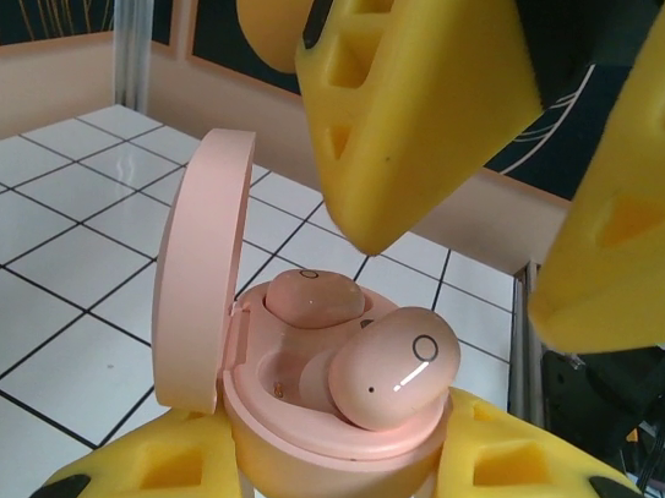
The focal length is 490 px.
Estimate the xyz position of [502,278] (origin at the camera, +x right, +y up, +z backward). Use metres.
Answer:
(0.243, -0.042, -0.697)

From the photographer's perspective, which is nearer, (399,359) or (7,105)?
(399,359)

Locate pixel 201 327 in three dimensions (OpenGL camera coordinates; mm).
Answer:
(-18, -11, -67)

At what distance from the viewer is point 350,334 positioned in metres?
0.094

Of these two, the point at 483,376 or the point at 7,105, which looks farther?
the point at 7,105

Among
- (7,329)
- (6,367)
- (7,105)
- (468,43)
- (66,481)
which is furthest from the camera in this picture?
(7,105)

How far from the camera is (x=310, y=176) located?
814 millimetres

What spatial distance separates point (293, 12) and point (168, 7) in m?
0.214

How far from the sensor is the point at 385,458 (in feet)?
0.228

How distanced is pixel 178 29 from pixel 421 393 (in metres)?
0.835

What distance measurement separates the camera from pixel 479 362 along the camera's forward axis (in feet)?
1.758

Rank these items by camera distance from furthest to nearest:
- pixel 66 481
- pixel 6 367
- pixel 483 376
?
1. pixel 483 376
2. pixel 6 367
3. pixel 66 481

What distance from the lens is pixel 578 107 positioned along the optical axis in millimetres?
643

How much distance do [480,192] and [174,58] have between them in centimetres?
54.2

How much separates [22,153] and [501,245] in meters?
0.694

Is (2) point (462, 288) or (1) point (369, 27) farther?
(2) point (462, 288)

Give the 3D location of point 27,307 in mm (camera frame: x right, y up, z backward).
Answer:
(-273, -53, -423)

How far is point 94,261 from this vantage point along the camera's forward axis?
0.493m

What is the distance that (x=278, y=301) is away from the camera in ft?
0.317

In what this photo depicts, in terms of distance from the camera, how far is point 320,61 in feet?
0.285

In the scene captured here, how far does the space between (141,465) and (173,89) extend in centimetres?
85.0

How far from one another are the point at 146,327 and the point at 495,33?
0.423m

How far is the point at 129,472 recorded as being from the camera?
0.064 meters
